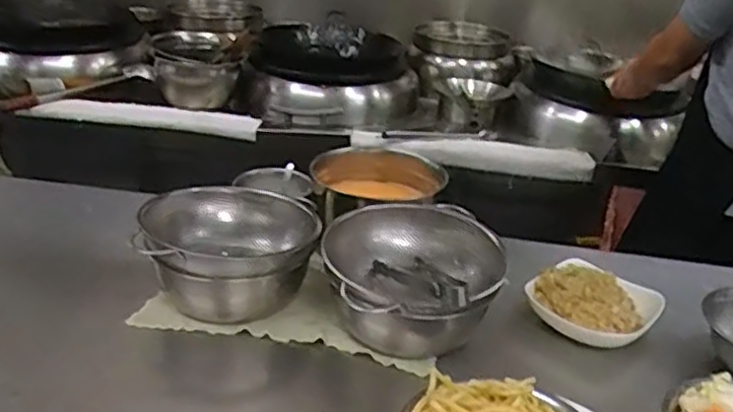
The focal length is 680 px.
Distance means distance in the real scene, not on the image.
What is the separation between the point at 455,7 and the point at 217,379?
6.776 feet

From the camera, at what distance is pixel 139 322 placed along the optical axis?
837 millimetres

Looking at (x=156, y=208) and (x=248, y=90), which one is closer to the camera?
(x=156, y=208)

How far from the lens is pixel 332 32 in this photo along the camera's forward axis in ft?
7.432

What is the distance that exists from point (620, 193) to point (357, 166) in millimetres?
893

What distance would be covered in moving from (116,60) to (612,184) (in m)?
1.426

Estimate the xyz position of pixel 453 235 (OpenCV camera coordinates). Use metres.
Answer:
(0.115, 0.038, 0.900)

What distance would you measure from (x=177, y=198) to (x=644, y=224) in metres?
1.102

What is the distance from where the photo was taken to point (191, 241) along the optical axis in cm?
90.3

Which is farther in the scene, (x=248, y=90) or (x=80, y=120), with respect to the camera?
(x=248, y=90)

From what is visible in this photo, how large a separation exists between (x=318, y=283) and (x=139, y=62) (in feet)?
4.545

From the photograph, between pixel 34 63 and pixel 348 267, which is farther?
pixel 34 63

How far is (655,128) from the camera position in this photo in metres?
1.993

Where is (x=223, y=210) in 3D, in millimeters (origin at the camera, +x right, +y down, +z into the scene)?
(-195, 6, 927)

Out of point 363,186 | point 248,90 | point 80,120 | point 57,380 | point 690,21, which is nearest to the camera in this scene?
point 57,380

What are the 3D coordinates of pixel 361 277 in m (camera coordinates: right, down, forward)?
(-0.007, 0.091, 0.866)

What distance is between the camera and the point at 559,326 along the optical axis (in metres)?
0.848

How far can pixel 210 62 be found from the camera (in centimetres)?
180.7

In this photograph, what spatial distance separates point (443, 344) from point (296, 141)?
1076mm

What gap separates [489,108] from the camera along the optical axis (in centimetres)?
201.4

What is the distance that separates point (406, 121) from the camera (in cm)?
216.8

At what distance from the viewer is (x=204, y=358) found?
82.5 centimetres

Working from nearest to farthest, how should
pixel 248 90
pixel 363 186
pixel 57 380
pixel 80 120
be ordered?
pixel 57 380, pixel 363 186, pixel 80 120, pixel 248 90
